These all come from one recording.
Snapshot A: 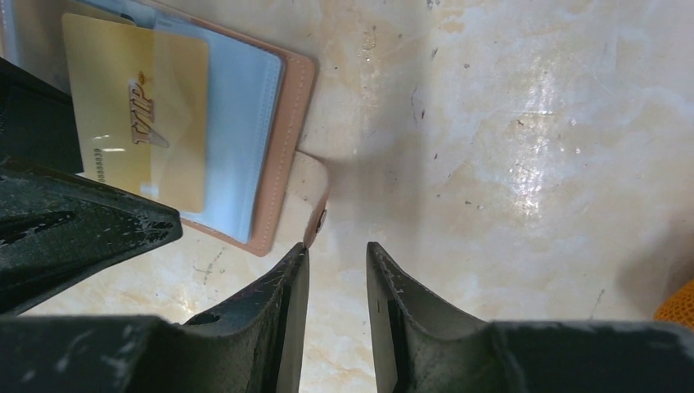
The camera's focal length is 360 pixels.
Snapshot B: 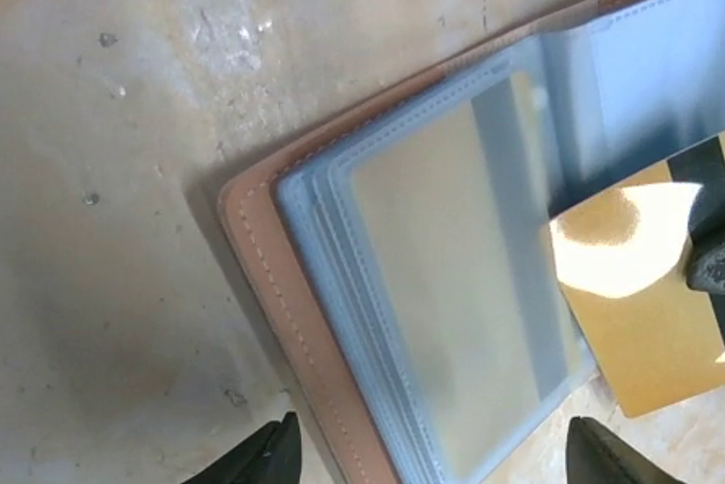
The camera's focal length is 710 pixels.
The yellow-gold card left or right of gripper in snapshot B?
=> right
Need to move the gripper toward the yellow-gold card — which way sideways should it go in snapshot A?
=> left
